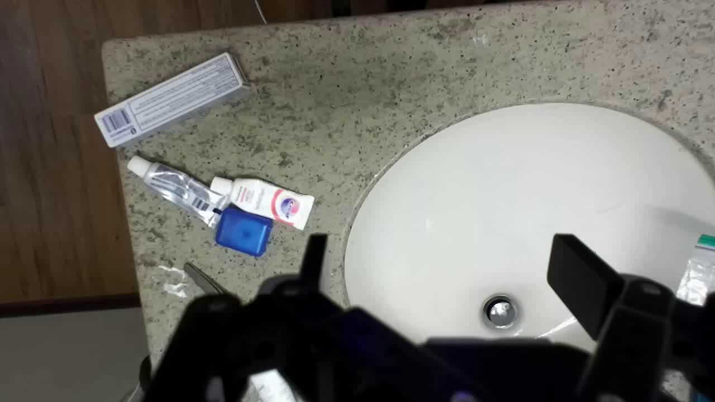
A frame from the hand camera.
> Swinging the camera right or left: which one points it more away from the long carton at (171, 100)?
Right
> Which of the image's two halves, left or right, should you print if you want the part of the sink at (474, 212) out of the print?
Left
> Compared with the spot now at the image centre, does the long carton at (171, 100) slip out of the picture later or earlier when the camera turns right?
Earlier
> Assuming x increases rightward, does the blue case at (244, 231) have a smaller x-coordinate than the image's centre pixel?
Yes
